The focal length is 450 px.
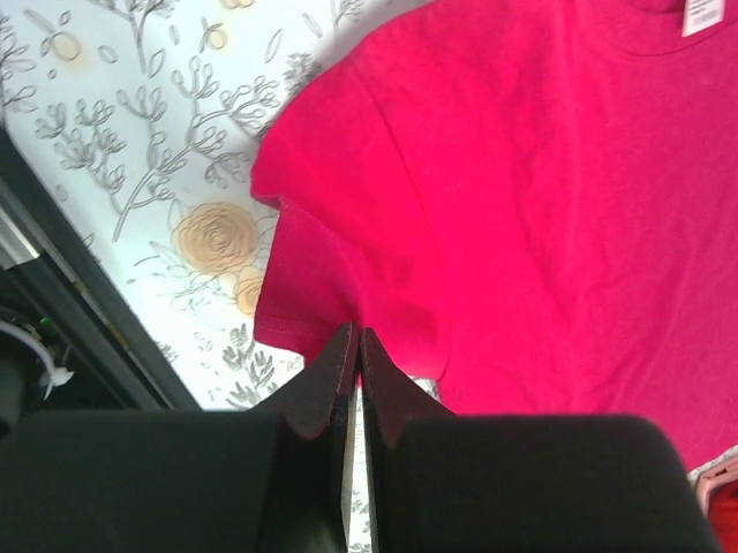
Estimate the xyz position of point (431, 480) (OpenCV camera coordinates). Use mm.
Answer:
(5, 14, 31)

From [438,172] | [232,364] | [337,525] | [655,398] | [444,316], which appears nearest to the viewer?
[337,525]

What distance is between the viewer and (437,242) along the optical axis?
0.876 ft

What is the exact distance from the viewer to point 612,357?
0.382 m

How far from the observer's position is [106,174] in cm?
19.3

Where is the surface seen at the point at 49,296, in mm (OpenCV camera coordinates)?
(-148, 8, 213)

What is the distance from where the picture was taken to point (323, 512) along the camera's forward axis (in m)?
0.061

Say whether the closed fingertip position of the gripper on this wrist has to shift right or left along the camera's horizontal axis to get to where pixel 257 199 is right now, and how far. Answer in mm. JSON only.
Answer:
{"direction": "left", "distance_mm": 48}

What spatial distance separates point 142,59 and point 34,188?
0.233 ft

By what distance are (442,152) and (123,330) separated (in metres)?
0.191

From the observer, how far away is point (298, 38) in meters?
0.190

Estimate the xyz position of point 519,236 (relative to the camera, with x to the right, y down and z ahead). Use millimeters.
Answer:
(101, -28, 285)

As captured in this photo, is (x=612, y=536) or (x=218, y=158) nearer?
(x=612, y=536)

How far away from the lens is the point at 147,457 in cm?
3.2

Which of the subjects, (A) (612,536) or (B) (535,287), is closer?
(A) (612,536)

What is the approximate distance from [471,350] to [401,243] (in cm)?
11.4

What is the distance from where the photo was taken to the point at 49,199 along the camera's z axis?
191 millimetres

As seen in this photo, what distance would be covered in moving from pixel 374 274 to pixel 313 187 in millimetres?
54

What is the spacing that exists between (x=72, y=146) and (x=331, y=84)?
112 millimetres

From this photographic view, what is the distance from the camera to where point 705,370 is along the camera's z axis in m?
0.451

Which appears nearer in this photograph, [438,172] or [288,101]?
[288,101]

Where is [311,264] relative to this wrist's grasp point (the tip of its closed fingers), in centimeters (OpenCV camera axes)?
(-1.7, -2.4, 2.7)

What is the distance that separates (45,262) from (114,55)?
0.097m

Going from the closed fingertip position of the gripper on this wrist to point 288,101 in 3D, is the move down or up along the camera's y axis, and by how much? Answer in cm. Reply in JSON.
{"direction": "up", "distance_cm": 9.8}

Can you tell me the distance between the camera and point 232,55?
0.185 metres

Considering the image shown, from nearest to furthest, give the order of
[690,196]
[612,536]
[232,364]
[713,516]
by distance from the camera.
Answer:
[612,536]
[232,364]
[690,196]
[713,516]

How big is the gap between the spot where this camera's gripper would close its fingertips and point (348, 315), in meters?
0.022
